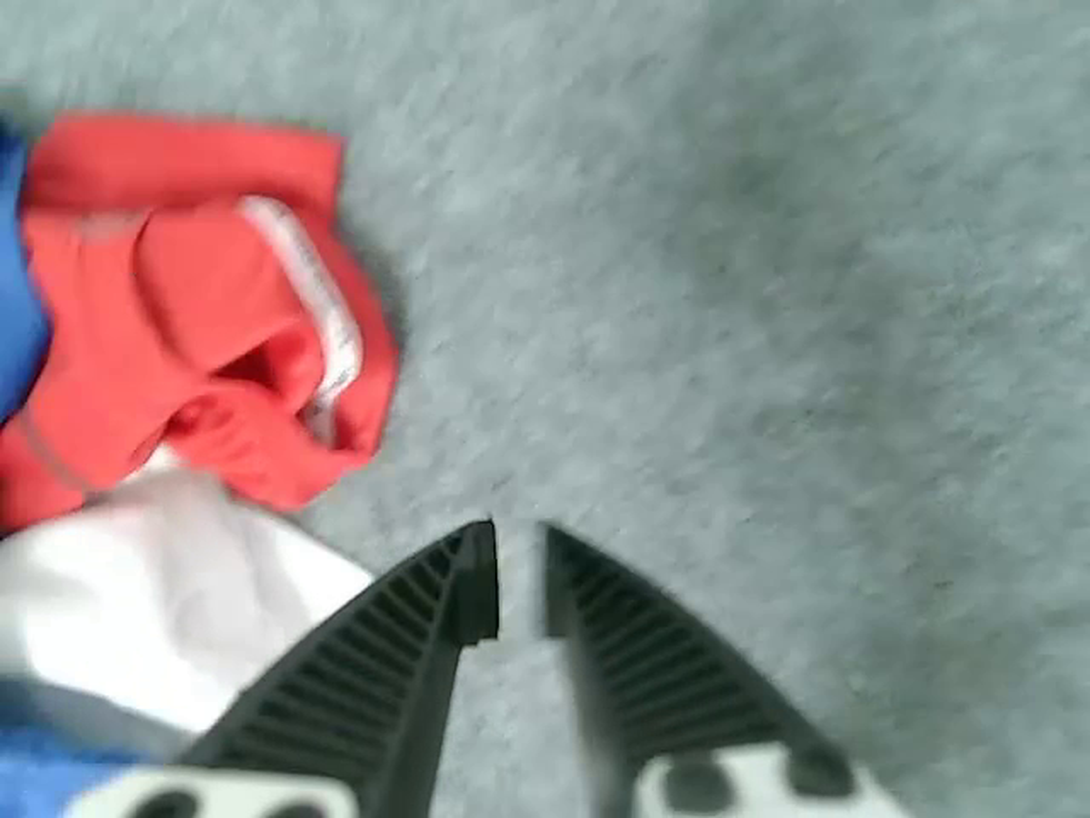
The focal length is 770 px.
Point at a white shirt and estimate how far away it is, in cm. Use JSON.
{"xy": [162, 597], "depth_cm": 23.0}
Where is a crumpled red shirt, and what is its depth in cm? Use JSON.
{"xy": [189, 324], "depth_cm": 22.0}
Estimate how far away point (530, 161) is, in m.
0.260
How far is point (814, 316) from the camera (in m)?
0.253
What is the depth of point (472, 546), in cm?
12.2
